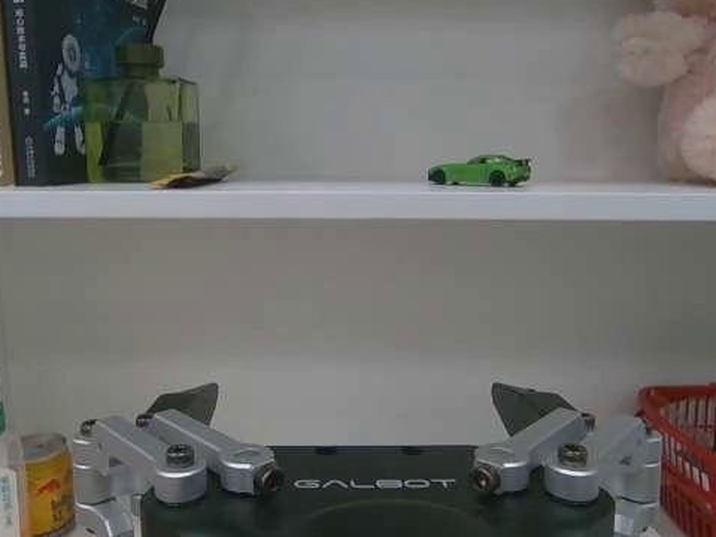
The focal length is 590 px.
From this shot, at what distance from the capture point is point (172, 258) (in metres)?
0.641

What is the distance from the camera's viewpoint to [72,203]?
15.32 inches

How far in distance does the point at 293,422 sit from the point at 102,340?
0.785ft

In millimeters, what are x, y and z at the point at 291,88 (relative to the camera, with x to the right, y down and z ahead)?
(-70, -189, 611)

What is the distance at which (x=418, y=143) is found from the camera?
24.65 inches

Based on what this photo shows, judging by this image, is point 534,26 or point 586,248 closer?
point 534,26

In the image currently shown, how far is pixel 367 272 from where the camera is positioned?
650 millimetres

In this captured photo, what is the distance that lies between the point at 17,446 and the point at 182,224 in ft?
0.887

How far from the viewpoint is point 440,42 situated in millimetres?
606

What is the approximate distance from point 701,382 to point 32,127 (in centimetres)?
72.8

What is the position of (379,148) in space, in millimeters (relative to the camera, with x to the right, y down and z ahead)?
(23, -128, 626)

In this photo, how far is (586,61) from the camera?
0.614m

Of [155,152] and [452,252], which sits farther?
[452,252]

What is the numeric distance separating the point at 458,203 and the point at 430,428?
0.373 meters

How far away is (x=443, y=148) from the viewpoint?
62.8cm

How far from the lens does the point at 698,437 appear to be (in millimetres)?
681

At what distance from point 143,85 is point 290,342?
316 mm

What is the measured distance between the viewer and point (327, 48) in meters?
0.603

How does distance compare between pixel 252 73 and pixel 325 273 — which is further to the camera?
pixel 325 273

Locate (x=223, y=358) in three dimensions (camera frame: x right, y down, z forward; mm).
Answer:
(-154, 103, 665)

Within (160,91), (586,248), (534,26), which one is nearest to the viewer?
(160,91)

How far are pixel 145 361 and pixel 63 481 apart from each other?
0.503ft

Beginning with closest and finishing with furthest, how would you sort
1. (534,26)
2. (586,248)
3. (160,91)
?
(160,91) < (534,26) < (586,248)
